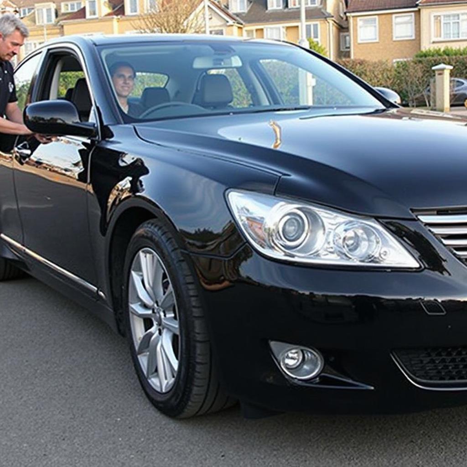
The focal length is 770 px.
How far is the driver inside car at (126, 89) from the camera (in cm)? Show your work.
Opposite edges: (121, 62), (132, 117)
Real size ≈ 28.2 cm
Size in the image = √((132 − 121)² + (117 − 62)²) = 56 px
Distance = focal length × real size / size in the image = 770 × 28.2 / 56 = 387.8 cm
